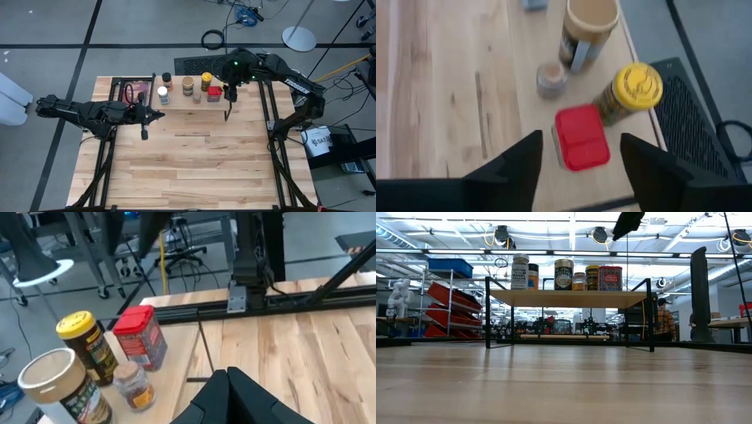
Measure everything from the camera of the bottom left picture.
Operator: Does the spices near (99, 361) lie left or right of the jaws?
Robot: From what I can see, left.
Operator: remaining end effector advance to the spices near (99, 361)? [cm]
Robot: 23.2cm or so.
